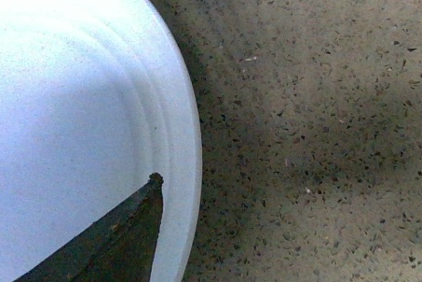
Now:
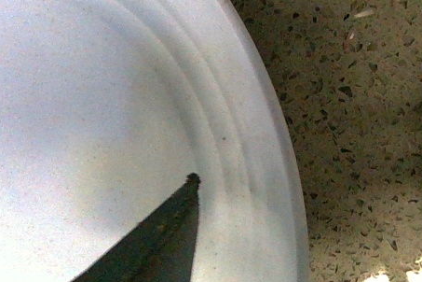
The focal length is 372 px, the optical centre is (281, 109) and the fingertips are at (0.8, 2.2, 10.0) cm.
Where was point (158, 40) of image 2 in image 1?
[119, 64]
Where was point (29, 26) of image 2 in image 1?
[23, 51]
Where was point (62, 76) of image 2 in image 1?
[41, 84]
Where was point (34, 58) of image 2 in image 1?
[21, 72]
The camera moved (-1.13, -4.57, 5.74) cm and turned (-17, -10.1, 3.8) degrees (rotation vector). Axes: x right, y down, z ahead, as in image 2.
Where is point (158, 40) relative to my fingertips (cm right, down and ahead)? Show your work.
Same point in image 1: (119, 64)
Lens distortion: small
Without the rotation = (119, 64) rotated by (17, 10.1, -3.8) degrees = (177, -40)
Shift in y = -40 - 40 = -80 px
Pixels from centre = -40 - 109 = -149 px
Depth = (focal length * move down - pixels from centre * move ahead) / shift = (372 * (-4.57) - (-149) * 5.74) / (-80) = (-1700.04 - (-855.26)) / (-80) = -844.78 / (-80) = 10.6 cm
Right of the camera = (x - centre x) * depth / focal length = (158 - 281) * 10.6 / 372 = -3.5 cm
Down from the camera = (y - centre y) * depth / focal length = (40 - 109) * 10.6 / 372 = -2.0 cm
Offset = (right, down, depth) - fingertips = (-3.5, -2.0, 10.6) - (0.8, 2.2, 10.0) = (-4.3, -4.2, 0.6) cm
Would closing now pinch that exact spot? no
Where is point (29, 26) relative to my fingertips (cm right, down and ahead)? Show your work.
Same point in image 1: (23, 51)
Lens distortion: small
Without the rotation = (23, 51) rotated by (17, 10.1, -3.8) degrees = (87, -43)
Shift in y = -43 - 26 = -69 px
Pixels from centre = -43 - 109 = -152 px
Depth = (focal length * move down - pixels from centre * move ahead) / shift = (372 * (-4.57) - (-152) * 5.74) / (-69) = (-1700.04 - (-872.48)) / (-69) = -827.56 / (-69) = 12.0 cm
Right of the camera = (x - centre x) * depth / focal length = (29 - 281) * 12.0 / 372 = -8.1 cm
Down from the camera = (y - centre y) * depth / focal length = (26 - 109) * 12.0 / 372 = -2.7 cm
Offset = (right, down, depth) - fingertips = (-8.1, -2.7, 12.0) - (0.8, 2.2, 10.0) = (-8.9, -4.9, 2.0) cm
Would closing now pinch that exact spot? no
